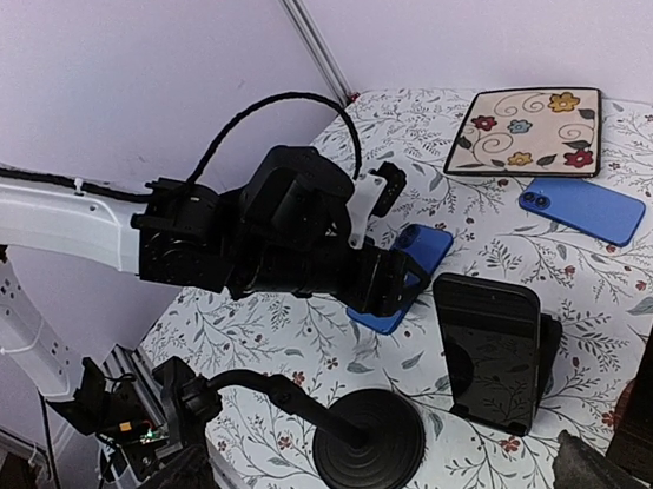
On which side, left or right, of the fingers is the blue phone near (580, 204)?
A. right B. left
A
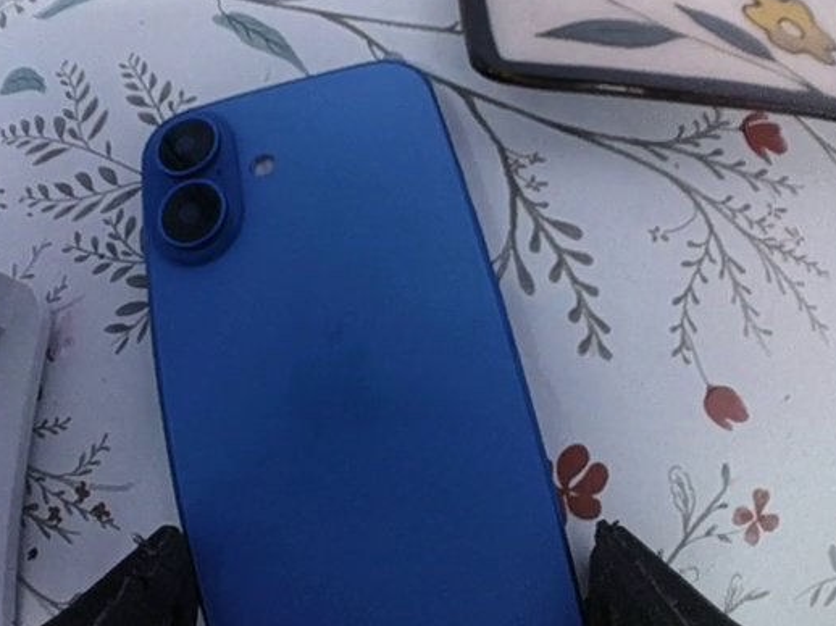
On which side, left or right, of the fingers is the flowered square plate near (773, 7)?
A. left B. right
B
